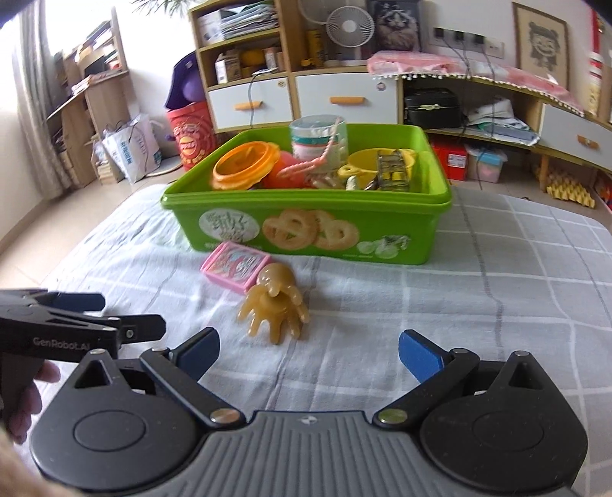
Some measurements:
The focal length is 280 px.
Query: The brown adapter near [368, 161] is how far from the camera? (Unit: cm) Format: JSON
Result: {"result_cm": null}
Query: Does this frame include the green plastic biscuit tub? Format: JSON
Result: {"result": true}
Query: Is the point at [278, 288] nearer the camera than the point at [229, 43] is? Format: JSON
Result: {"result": true}
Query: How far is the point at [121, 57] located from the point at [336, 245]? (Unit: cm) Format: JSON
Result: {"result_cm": 197.9}
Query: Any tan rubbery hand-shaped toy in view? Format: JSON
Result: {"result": true}
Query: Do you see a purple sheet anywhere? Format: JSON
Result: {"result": false}
